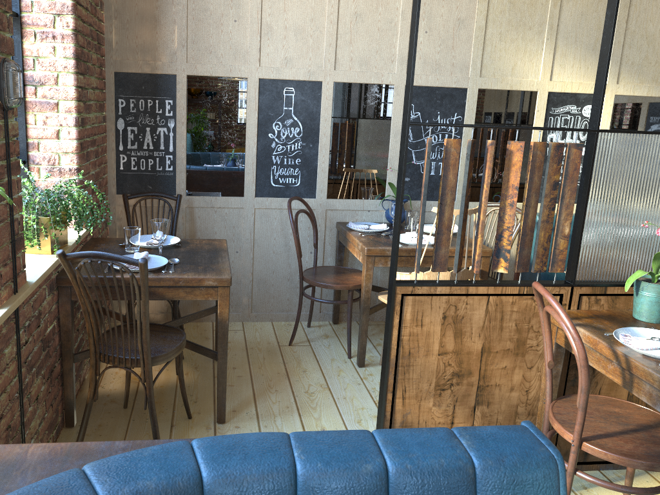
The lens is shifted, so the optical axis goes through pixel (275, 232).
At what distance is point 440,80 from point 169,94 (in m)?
1.78

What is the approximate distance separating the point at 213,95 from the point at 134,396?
1885 millimetres

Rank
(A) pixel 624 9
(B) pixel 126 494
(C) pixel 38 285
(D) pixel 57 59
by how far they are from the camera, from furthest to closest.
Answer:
1. (A) pixel 624 9
2. (D) pixel 57 59
3. (C) pixel 38 285
4. (B) pixel 126 494

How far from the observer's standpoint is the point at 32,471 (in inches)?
40.8

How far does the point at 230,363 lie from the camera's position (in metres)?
3.30

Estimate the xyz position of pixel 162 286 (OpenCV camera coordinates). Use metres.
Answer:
(-0.49, 0.23, 2.48)

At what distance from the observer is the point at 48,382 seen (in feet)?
7.65

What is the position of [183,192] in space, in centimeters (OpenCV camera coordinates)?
(-61, -26, 372)

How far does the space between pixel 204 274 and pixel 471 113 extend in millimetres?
2312

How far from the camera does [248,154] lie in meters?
3.71

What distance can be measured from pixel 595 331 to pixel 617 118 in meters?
2.59

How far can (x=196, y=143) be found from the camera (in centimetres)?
367

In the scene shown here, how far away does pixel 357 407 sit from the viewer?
287 centimetres

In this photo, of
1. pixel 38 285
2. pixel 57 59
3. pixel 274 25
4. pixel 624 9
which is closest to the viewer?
pixel 38 285

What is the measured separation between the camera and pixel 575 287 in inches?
87.6

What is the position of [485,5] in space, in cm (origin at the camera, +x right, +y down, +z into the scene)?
(135, -148, 369)

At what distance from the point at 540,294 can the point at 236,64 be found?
7.74ft

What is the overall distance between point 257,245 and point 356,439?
2.78 meters

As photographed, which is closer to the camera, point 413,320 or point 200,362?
point 413,320

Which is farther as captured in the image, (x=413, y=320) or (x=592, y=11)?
(x=592, y=11)

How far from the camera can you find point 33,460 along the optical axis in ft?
3.51

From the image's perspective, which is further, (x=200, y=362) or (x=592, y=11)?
(x=592, y=11)

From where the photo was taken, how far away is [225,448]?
107 cm
